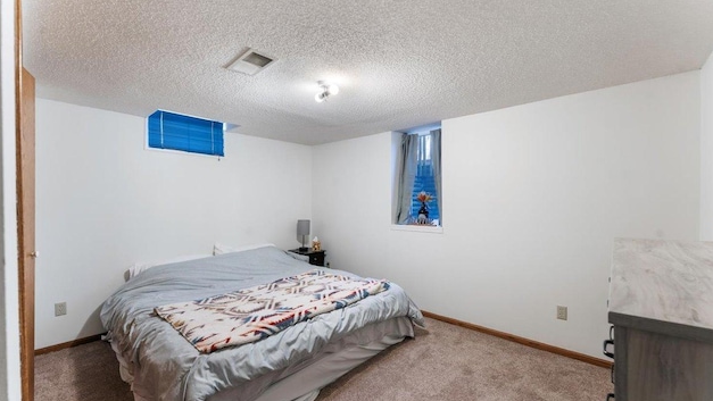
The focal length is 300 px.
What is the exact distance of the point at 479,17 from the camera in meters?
1.52

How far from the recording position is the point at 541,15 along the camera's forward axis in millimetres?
1497

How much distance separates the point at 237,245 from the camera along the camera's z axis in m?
4.03

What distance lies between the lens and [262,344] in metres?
1.86

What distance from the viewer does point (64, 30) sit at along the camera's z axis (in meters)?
1.63

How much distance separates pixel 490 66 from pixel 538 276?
1946 millimetres

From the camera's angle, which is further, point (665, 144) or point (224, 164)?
point (224, 164)

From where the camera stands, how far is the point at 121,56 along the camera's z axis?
1.93 meters

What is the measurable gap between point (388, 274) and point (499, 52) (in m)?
2.88

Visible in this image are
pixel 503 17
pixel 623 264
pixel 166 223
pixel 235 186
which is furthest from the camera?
pixel 235 186

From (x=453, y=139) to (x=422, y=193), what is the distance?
0.84m

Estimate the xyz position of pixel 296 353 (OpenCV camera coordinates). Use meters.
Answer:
(-0.38, 0.97, 1.93)

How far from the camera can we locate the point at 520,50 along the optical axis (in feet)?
6.05

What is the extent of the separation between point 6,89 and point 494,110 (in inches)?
131

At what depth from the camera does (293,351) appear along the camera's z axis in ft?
6.30

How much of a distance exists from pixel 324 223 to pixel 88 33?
3.54 metres

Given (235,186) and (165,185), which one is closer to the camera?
(165,185)

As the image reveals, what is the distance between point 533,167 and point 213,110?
10.4ft

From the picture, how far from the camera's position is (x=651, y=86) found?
2284mm

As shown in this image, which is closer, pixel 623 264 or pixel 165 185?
pixel 623 264

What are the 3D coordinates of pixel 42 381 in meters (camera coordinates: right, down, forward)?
(-2.32, 1.34, 2.28)

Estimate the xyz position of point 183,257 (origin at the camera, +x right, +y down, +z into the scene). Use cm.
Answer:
(-194, 64, 345)

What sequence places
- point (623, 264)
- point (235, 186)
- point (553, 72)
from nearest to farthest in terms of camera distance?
point (623, 264), point (553, 72), point (235, 186)
